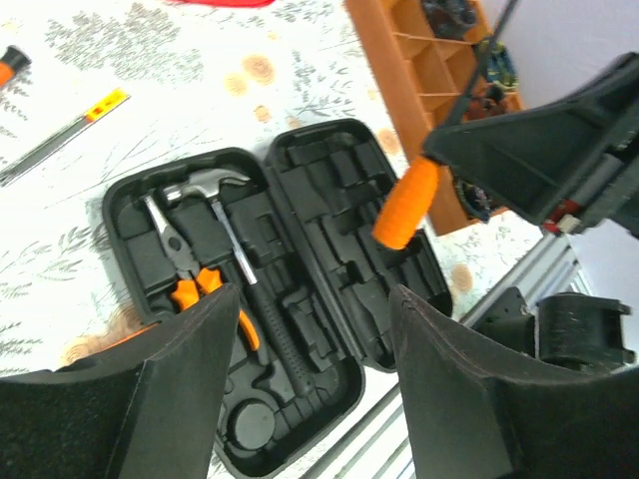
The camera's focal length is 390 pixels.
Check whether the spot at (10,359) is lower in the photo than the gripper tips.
Yes.
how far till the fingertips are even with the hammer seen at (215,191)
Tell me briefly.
6.4 inches forward.
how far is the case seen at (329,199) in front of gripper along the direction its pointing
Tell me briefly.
8.4 inches.
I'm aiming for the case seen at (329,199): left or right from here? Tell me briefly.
Right for the case seen at (329,199).
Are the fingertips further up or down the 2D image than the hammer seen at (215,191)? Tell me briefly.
The fingertips are further down in the 2D image.
